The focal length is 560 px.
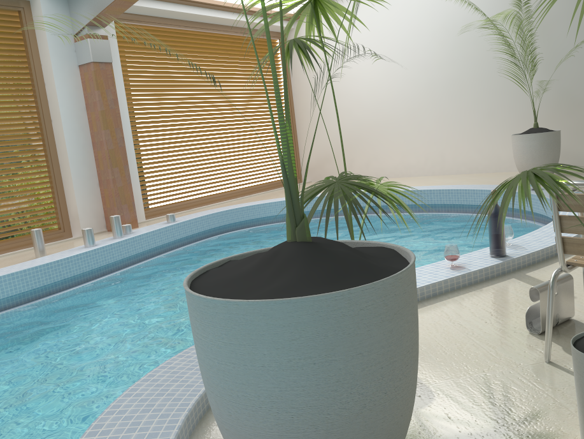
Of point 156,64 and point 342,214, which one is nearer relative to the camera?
point 342,214

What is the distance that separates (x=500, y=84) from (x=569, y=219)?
7610mm

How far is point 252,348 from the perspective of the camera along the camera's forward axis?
53.2 inches

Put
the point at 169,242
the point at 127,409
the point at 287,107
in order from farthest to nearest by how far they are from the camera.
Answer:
1. the point at 169,242
2. the point at 127,409
3. the point at 287,107

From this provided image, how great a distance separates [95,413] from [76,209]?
497 cm

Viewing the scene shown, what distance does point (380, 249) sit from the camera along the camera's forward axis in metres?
1.78

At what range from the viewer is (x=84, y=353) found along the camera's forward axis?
3771 millimetres

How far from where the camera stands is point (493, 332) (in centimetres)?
263

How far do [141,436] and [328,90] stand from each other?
9726 millimetres

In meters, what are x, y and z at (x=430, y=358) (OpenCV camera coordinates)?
(0.60, 0.60, 2.42)

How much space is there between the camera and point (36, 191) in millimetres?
7458

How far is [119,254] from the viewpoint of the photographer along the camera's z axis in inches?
246

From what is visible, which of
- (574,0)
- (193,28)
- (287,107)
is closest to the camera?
(287,107)

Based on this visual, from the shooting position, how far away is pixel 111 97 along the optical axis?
293 inches

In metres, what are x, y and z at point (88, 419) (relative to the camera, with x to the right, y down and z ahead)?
(-1.01, 0.99, 2.82)

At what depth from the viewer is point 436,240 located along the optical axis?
5928 mm

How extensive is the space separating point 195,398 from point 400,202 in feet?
4.38

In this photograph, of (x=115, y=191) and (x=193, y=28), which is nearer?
(x=115, y=191)

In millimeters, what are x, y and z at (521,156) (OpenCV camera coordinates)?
(3262, -892, 7985)

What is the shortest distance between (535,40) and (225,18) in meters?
5.01

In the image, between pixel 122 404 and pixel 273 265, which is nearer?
pixel 273 265

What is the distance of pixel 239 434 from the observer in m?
1.46

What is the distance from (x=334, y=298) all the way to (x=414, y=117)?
9220 millimetres
